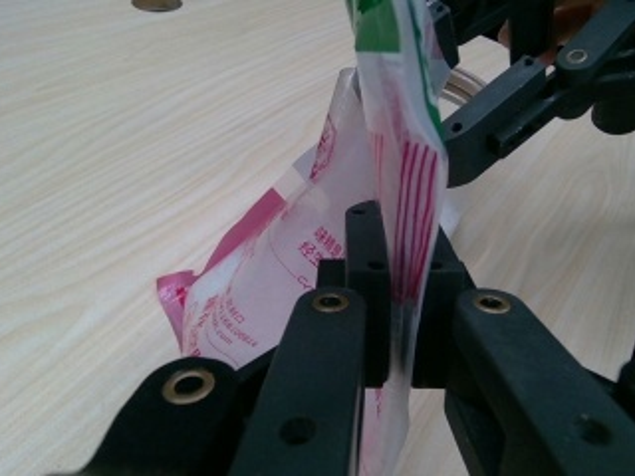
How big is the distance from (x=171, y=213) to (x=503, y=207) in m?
0.222

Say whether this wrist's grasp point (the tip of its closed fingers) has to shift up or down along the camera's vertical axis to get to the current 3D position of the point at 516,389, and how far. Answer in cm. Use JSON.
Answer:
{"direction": "down", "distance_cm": 1.7}

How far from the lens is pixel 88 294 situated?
0.228m

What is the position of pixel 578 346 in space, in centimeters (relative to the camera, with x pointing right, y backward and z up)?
(14.6, -22.7, -6.1)

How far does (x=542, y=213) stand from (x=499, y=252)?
6.0 centimetres

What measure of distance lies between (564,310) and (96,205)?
28.6cm

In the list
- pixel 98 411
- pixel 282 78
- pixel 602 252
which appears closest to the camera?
pixel 98 411

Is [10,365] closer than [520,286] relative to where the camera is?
Yes

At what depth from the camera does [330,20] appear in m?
0.481

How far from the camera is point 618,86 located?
0.366ft

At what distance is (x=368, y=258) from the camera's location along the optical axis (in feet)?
0.280

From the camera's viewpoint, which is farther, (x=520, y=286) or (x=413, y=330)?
(x=520, y=286)

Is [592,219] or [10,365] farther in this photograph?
[592,219]

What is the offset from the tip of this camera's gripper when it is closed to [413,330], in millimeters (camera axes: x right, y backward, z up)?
(-2, 32, -15)

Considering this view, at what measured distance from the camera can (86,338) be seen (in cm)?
21.3

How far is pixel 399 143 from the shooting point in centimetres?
7.6

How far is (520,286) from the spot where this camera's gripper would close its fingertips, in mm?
178

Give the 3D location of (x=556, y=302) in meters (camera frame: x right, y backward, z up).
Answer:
(0.143, -0.245, -0.039)

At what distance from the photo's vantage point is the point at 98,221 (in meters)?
0.261

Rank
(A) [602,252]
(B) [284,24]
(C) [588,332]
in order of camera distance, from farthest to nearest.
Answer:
1. (B) [284,24]
2. (A) [602,252]
3. (C) [588,332]

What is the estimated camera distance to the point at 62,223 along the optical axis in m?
0.258

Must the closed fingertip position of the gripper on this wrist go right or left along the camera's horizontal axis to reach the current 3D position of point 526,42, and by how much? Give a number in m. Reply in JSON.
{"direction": "right", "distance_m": 0.061}

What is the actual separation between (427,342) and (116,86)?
0.356 meters

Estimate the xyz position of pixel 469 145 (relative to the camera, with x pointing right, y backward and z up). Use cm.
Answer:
(4.1, -11.3, 2.5)

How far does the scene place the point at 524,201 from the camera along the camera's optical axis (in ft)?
0.998

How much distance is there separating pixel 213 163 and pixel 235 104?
3.01 inches

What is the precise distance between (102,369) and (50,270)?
0.068 metres
